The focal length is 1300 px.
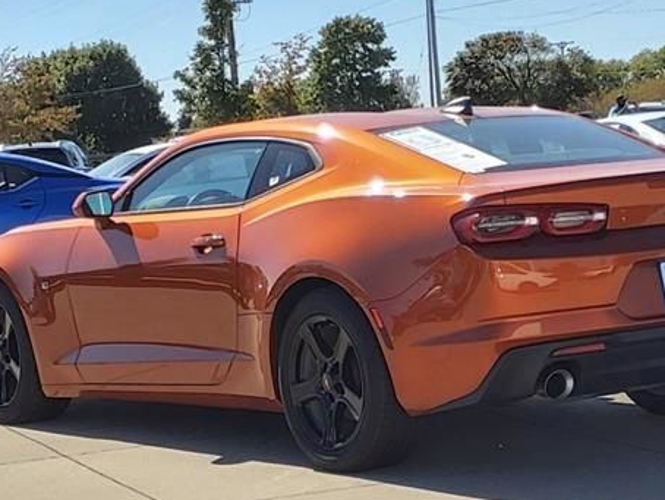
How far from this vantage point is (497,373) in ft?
15.1

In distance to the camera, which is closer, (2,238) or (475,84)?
(2,238)

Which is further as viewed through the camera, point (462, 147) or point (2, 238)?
point (2, 238)

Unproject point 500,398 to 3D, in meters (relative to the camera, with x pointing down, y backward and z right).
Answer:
(0.53, -4.65, 0.60)

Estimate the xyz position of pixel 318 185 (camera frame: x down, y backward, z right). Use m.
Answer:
(-0.26, -5.31, -0.06)

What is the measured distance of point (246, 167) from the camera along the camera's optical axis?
5.82m

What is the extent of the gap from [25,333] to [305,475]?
2.11m

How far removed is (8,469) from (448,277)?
8.00 feet

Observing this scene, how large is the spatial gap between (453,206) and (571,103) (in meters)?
60.4

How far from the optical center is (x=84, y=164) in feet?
74.6

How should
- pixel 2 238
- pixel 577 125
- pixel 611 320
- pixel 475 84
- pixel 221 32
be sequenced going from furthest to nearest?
pixel 475 84 > pixel 221 32 > pixel 2 238 > pixel 577 125 > pixel 611 320

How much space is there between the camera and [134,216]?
6.21 metres

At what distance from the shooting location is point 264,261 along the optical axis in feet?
17.6

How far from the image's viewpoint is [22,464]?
6015 mm

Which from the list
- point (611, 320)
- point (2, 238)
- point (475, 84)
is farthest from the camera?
point (475, 84)

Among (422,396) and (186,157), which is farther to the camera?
(186,157)

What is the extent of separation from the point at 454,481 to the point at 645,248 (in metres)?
1.17

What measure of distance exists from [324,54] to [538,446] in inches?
2220

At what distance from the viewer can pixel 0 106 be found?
166ft

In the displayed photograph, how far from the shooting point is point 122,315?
20.2ft

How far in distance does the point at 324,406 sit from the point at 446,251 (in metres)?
0.95

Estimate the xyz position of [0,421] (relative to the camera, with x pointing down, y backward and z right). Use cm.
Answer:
(91, -693, -175)

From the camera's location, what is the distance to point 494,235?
4617mm
